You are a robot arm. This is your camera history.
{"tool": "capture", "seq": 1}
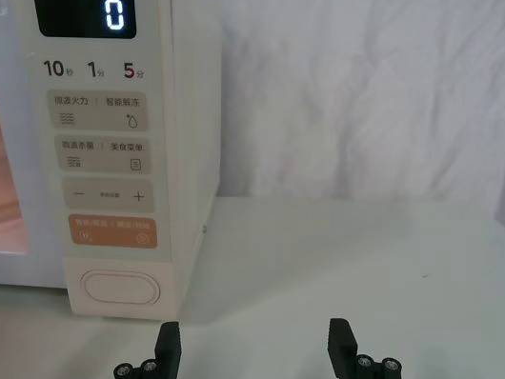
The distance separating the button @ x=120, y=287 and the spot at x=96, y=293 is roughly 0.8 in.
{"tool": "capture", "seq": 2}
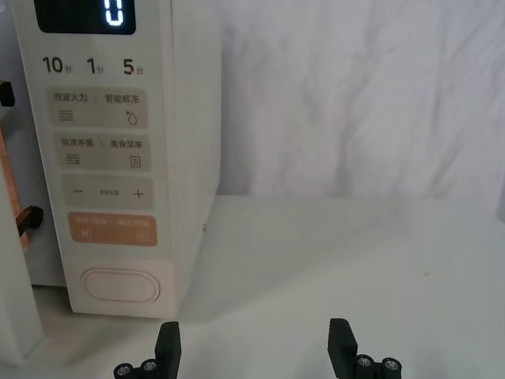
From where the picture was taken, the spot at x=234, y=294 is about 12.8 in away.
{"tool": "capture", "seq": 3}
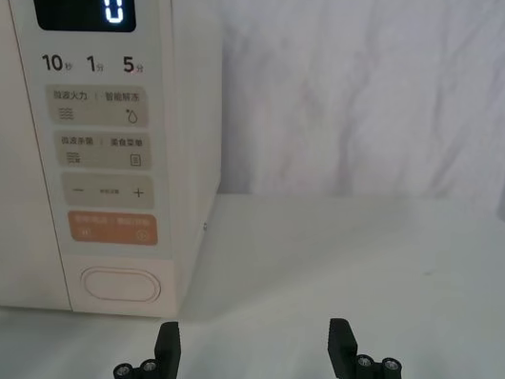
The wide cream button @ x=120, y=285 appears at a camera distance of 10.2 in.
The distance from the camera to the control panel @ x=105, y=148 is 8.7 in.
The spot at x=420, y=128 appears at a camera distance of 22.8 in.
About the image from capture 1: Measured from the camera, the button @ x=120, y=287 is 10.3 in away.
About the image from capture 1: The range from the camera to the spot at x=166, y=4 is 7.8 in.
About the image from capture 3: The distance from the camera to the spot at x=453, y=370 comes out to 10.2 in.
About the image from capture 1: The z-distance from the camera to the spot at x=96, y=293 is 10.4 in.
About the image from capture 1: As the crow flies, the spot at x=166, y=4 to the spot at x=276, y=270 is 9.9 in.
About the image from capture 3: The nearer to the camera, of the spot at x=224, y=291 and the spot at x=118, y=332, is the spot at x=118, y=332.
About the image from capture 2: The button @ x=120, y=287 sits 10.3 in from the camera.
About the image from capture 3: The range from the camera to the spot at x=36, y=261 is 10.0 in.
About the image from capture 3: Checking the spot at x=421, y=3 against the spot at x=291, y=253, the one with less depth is the spot at x=291, y=253.
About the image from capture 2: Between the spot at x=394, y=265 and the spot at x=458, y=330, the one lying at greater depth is the spot at x=394, y=265.
